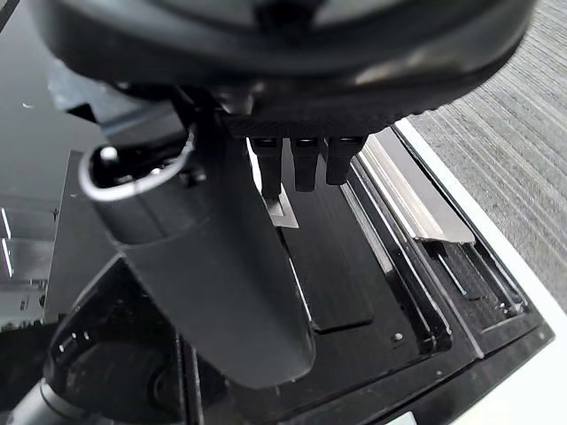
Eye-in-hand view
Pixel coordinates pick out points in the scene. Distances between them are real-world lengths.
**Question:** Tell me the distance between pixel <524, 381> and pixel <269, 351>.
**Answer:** Measured point to point, pixel <524, 381> and pixel <269, 351> are 0.298m apart.

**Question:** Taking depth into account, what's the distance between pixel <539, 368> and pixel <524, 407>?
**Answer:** The estimated distance from pixel <524, 407> to pixel <539, 368> is 0.067m.

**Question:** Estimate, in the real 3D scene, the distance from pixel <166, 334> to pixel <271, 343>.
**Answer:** The estimated distance from pixel <271, 343> to pixel <166, 334> is 0.062m.

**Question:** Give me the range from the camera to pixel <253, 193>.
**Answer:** Pixel <253, 193> is at a depth of 0.066m.

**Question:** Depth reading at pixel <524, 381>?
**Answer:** Pixel <524, 381> has a depth from the camera of 0.237m.

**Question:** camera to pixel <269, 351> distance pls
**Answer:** Seen from the camera, pixel <269, 351> lies at a depth of 0.072m.

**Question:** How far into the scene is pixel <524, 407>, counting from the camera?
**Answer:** Along the camera's viewing axis, pixel <524, 407> is 0.214m out.

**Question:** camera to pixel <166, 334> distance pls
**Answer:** The camera sees pixel <166, 334> at a depth of 0.108m.

